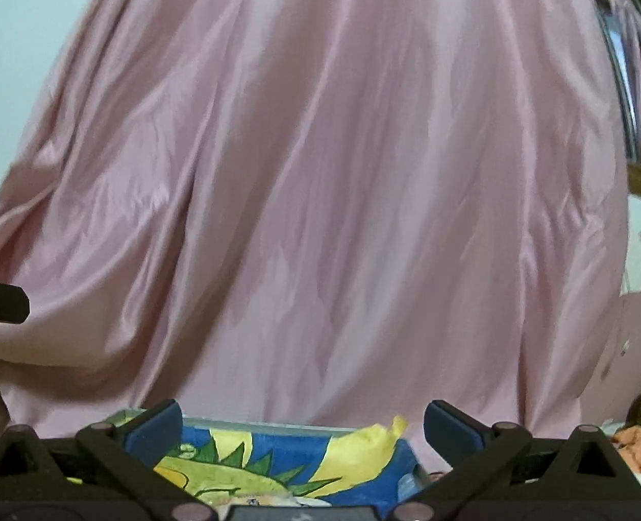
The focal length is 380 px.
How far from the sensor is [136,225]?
0.44 metres

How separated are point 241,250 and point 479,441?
48.9 centimetres

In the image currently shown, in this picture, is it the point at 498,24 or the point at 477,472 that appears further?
the point at 498,24

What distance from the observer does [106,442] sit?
0.07m

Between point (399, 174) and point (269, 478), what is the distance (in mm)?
410

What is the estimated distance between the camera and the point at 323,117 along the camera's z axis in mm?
583

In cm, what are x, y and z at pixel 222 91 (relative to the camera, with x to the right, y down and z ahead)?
(-12.6, -22.8, 45.6)

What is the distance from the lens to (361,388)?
50.0 centimetres

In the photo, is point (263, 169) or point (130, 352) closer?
point (130, 352)

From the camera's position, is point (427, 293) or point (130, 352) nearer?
point (130, 352)

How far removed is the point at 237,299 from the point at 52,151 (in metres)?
0.35

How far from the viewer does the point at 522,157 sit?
59.6 cm

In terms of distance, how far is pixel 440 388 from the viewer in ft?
1.75

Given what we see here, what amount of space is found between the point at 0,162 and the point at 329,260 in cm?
78.3

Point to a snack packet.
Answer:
[260, 500]

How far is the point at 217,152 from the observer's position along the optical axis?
439mm

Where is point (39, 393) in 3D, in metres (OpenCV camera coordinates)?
(-0.326, 0.142, 0.328)

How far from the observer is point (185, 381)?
0.49 metres
